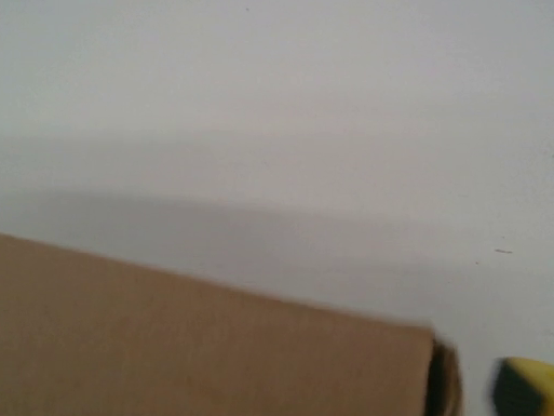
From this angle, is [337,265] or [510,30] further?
[510,30]

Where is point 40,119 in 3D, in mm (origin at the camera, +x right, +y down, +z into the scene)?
(-145, -54, 267)

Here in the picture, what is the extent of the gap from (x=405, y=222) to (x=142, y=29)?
0.243 m

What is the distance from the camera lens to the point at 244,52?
0.993 feet

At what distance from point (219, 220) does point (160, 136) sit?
0.241ft

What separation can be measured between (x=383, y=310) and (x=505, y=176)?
111mm

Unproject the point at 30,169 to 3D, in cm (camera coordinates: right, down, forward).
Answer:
(-13.8, -2.2, 24.3)

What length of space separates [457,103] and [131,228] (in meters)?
0.211

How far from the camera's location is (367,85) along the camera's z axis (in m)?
0.278

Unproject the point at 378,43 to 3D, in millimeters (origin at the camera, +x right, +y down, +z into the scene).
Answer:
(74, -119, 305)

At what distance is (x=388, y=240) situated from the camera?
208 mm

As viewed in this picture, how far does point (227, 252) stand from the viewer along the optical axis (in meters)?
0.207

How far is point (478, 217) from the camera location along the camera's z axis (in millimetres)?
214

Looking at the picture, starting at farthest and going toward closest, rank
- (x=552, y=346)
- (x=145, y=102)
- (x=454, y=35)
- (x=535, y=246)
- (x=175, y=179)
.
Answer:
(x=454, y=35) → (x=145, y=102) → (x=175, y=179) → (x=535, y=246) → (x=552, y=346)

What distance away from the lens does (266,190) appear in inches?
9.01

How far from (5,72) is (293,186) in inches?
8.58

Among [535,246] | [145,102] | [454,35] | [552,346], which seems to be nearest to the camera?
[552,346]

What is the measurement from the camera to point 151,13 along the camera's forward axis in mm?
335

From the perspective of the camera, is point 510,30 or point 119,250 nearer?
point 119,250

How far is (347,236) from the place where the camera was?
8.28 inches

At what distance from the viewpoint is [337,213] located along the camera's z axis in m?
0.219

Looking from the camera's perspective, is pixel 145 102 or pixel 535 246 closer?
pixel 535 246

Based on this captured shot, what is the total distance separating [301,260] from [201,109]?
0.406 feet
